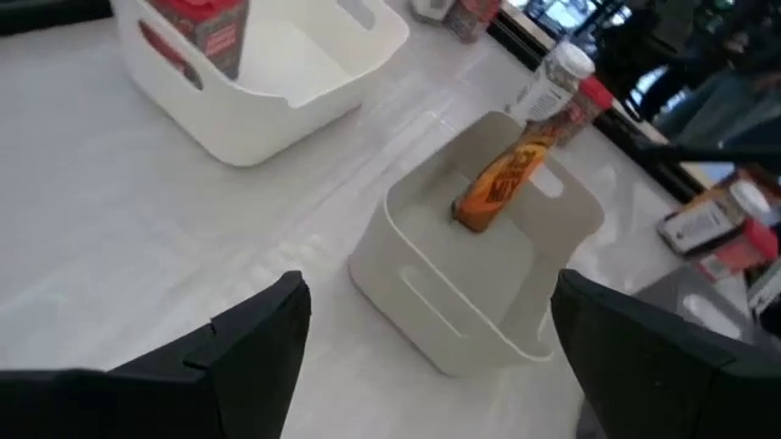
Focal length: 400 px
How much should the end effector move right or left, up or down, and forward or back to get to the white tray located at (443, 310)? right by 1.9 cm, down by 7.4 cm, forward by 10.7 cm
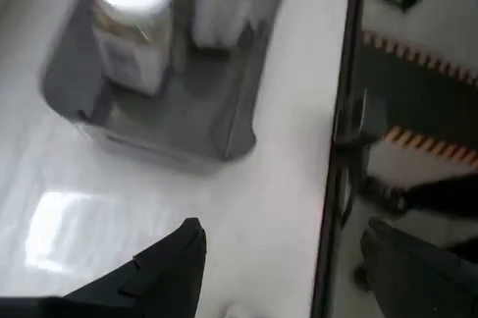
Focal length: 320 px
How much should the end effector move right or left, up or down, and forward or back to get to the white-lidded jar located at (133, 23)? left by 8.4 cm, up by 8.0 cm, forward by 11.8 cm
